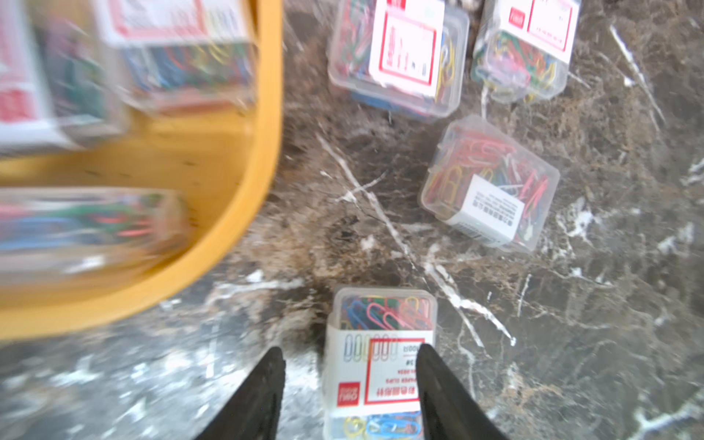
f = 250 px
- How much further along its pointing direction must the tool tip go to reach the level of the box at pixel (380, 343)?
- Around 1.7 cm
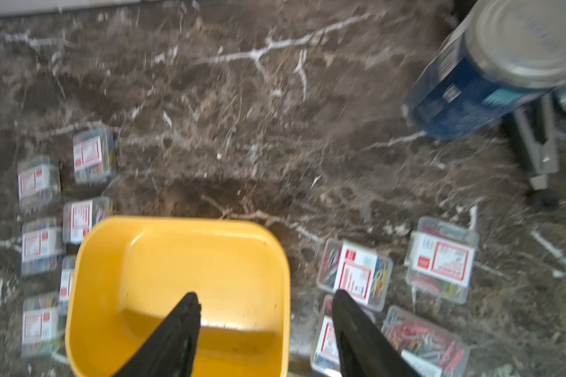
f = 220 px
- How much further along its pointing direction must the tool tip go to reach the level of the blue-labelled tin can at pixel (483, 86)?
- Around 12.6 cm
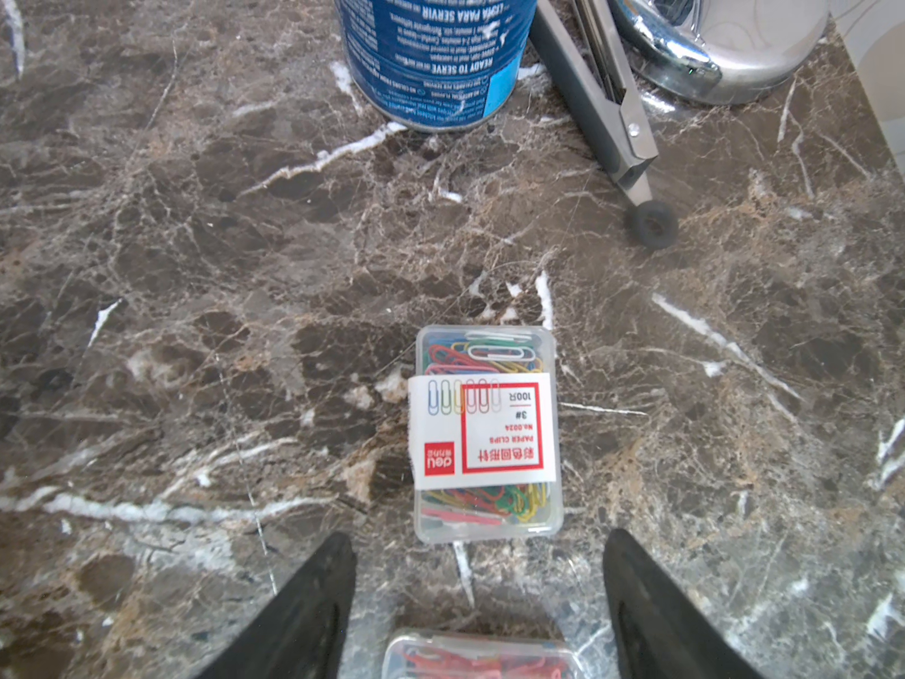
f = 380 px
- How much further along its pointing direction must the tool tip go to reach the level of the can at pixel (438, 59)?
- Around 10.7 cm
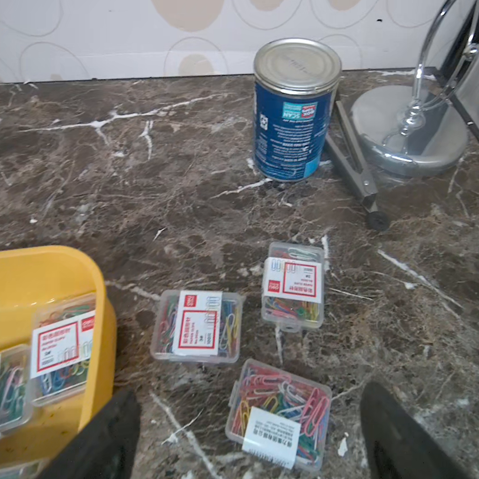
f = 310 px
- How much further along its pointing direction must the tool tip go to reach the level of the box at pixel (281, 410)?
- Around 7.9 cm
